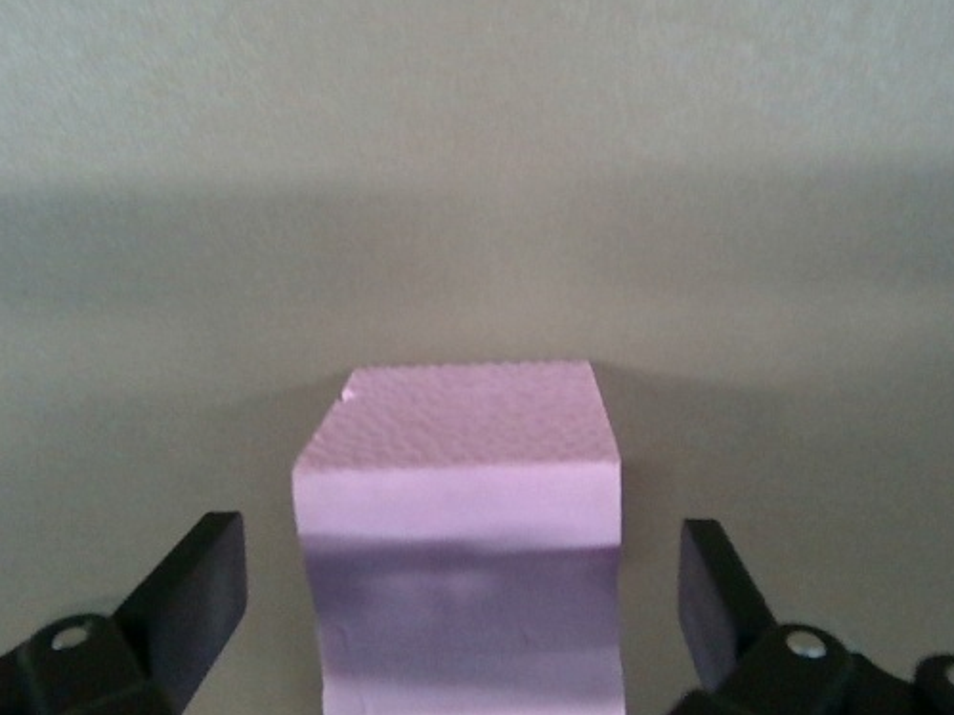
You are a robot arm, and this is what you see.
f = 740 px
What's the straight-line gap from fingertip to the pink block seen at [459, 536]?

40 millimeters from the fingertips.

